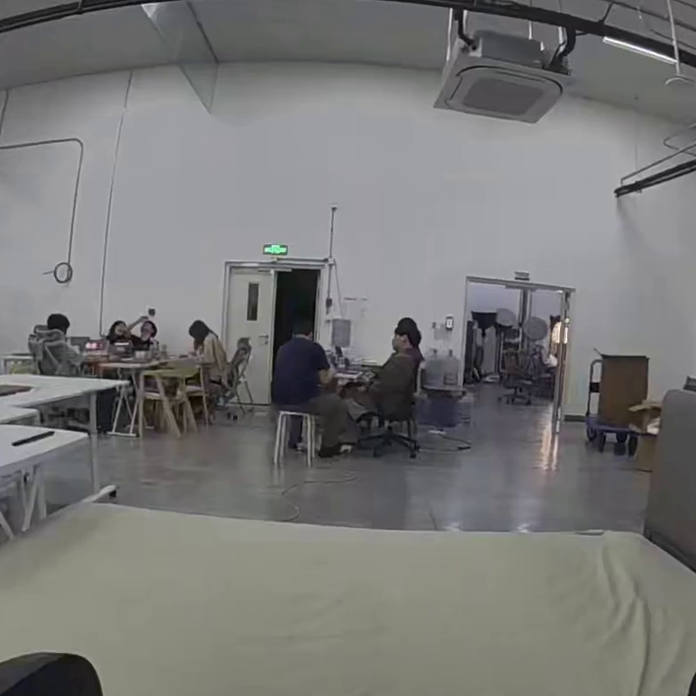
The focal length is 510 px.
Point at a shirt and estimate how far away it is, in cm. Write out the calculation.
Pixel: (300, 363)
Opposite edges: (296, 404), (305, 337)
Span in the image = √((305 − 296)² + (404 − 337)²) = 68 px
Actual span ≈ 56.5 cm
Distance = focal length × actual span ÷ span in the image = 510 × 56.5 ÷ 68 = 423.8 cm
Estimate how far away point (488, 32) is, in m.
3.335
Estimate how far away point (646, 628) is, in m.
1.008
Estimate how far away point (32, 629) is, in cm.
82.1
